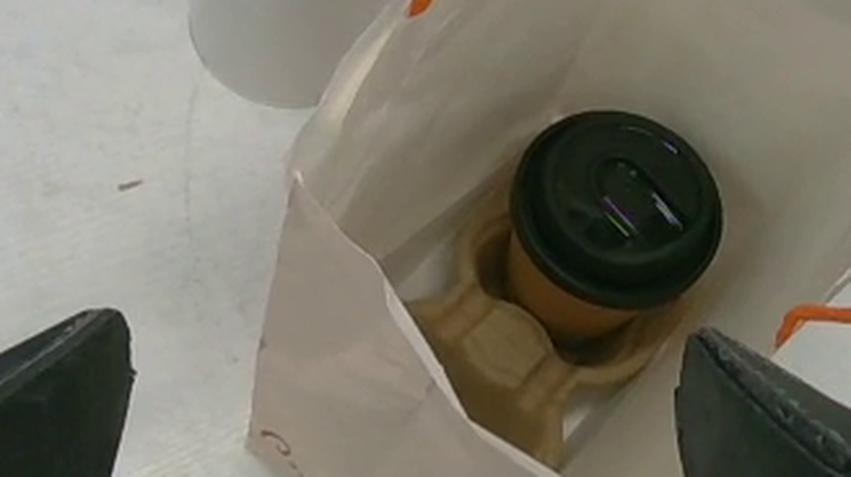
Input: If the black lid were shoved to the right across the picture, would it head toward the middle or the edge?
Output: The edge
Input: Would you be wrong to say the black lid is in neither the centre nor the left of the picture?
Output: No
